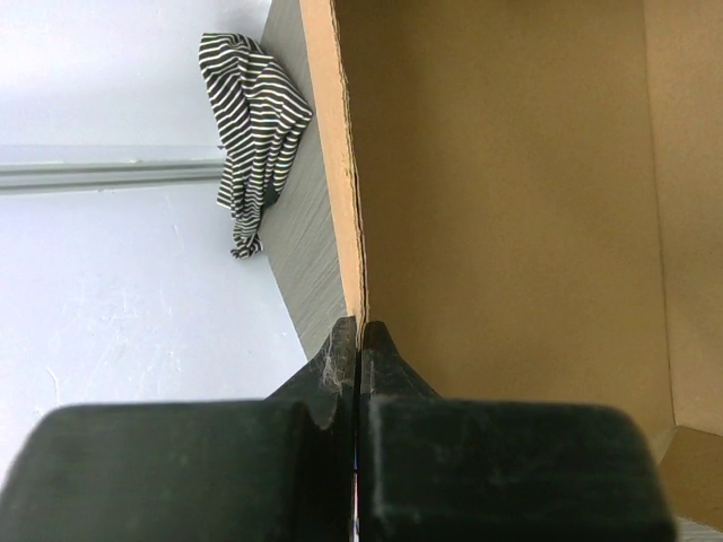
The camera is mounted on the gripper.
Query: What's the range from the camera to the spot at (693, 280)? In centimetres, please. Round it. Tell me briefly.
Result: 22 centimetres from the camera.
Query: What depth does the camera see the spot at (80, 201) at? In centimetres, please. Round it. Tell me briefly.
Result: 66 centimetres, roughly.
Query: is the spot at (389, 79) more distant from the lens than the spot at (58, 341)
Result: Nope
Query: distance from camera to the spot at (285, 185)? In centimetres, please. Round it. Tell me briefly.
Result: The spot at (285, 185) sits about 59 centimetres away.
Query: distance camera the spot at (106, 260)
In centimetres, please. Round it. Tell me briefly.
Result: Roughly 63 centimetres from the viewpoint.
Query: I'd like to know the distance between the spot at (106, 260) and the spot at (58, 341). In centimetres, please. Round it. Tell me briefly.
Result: I'd say 13 centimetres.
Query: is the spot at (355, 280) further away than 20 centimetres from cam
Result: Nope
